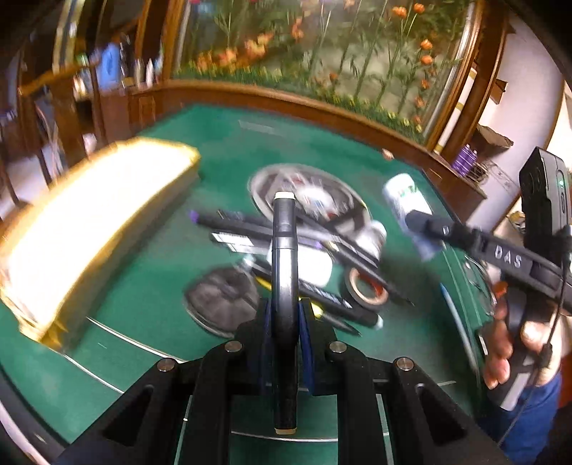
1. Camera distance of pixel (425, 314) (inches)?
Roughly 8.5 in from the viewpoint.
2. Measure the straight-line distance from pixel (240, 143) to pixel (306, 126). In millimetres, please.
I get 270 mm.
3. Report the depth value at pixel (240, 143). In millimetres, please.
The camera is 414 mm from pixel (240, 143).
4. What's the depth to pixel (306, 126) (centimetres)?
59.4 cm.
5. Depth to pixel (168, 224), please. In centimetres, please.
22.5 cm.
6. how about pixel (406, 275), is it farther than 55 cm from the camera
no
